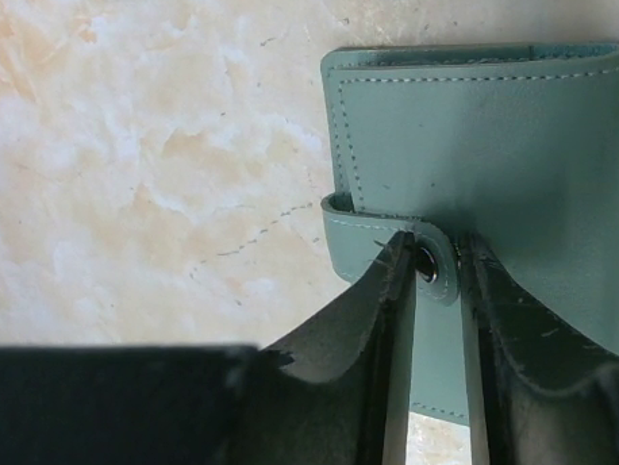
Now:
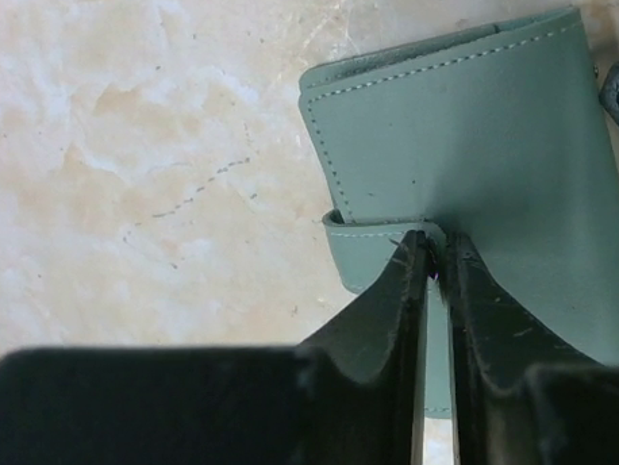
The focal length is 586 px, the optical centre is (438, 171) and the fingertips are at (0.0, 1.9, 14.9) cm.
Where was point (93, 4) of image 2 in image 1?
[161, 52]
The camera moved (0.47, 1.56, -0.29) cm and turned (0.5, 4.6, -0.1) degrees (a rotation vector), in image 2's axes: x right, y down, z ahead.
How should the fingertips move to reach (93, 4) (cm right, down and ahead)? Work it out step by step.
Match in image 1: (161, 52)
Lens distortion: small
With the camera's turn undone = (161, 52) rotated by (-0.5, -4.6, 0.1) degrees = (102, 52)
Disparity in y = 52 - 4 = 48 px
Pixels from centre = 52 - 171 = -119 px
Depth = (focal length · move down - pixels from centre · move ahead) / disparity = (586 · 1.56 - (-119) · (-0.29)) / 48 = (914.16 - 34.51) / 48 = 879.65 / 48 = 18.3 cm
Right of the camera ≈ -10.9 cm
Down from the camera ≈ -5.3 cm
From the fingertips = (right, down, depth) - fingertips = (-10.9, -5.3, 18.3) - (0.0, 1.9, 14.9) = (-10.9, -7.2, 3.4) cm
Between the fingers? no
